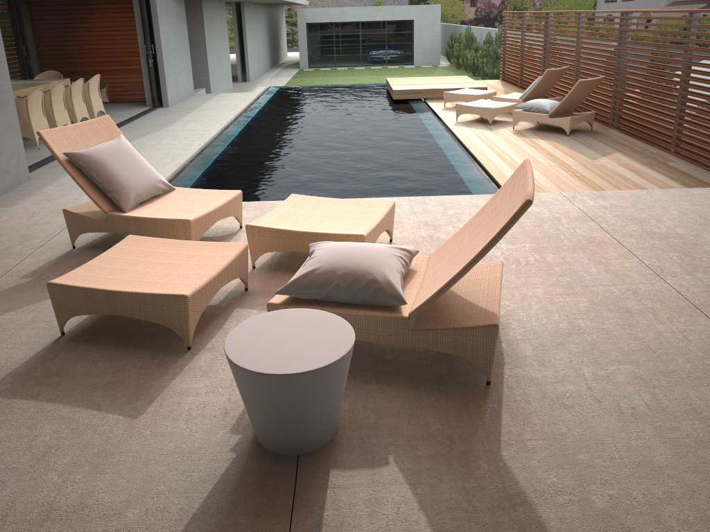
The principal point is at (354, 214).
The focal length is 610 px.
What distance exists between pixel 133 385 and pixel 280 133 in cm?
755

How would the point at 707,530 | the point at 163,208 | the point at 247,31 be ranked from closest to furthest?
the point at 707,530 → the point at 163,208 → the point at 247,31

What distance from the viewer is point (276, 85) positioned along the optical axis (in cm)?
2238

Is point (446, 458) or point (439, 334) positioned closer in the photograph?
point (446, 458)

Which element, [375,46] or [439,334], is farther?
[375,46]

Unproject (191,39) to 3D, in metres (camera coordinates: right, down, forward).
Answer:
(-4.46, -4.80, 16.75)

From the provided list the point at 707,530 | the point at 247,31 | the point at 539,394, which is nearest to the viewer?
the point at 707,530

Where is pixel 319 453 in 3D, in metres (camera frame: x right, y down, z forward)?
(-0.13, 0.87, 2.22)

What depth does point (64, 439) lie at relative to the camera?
2333mm

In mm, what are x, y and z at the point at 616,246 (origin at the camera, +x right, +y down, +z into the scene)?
(1719, 213, 4035)

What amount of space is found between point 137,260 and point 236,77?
24.0m

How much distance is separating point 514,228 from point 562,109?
5.45 m

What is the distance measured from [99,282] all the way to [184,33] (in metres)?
12.7

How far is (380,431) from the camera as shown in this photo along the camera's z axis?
2328mm

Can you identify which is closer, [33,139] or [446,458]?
[446,458]

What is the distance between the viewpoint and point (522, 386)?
2.58 m

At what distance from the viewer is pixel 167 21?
522 inches

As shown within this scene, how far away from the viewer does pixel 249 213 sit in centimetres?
495

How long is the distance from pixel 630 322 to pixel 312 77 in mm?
23402

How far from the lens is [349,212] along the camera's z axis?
402 centimetres

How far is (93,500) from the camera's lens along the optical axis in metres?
2.03

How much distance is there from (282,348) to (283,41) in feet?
121

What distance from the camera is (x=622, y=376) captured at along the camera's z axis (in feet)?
8.61
